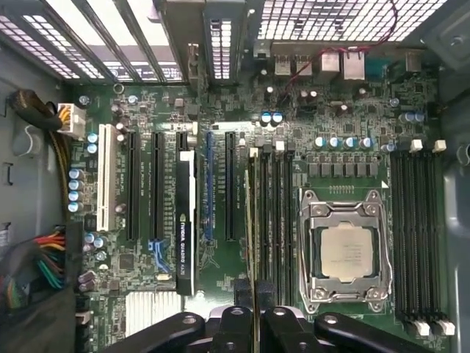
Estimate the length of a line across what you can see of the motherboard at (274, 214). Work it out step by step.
Actual size ~ 31.0 cm
Edge pixels: (75, 220), (442, 210)
Size in pixels = sqrt((442 - 75)**2 + (220 - 210)**2) = 367 px
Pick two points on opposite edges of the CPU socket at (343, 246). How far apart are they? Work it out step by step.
Actual size ~ 8.3 cm
Edge pixels: (342, 201), (346, 301)
Size in pixels = sqrt((346 - 342)**2 + (301 - 201)**2) = 100 px
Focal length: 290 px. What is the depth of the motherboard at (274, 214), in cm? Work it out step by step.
Distance from the camera = focal length * actual size / size in pixels = 290 * 31.0 / 367 = 24.5 cm
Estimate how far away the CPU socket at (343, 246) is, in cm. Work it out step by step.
Distance from the camera = focal length * actual size / size in pixels = 290 * 8.3 / 100 = 24.1 cm
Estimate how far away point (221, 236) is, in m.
0.244
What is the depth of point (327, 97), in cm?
25.3
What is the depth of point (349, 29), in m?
0.204
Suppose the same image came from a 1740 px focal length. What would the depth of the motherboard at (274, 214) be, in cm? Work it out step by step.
Distance from the camera = focal length * actual size / size in pixels = 1740 * 31.0 / 367 = 147.0 cm
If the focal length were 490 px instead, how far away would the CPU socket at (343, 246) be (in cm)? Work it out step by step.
Distance from the camera = focal length * actual size / size in pixels = 490 * 8.3 / 100 = 40.7 cm
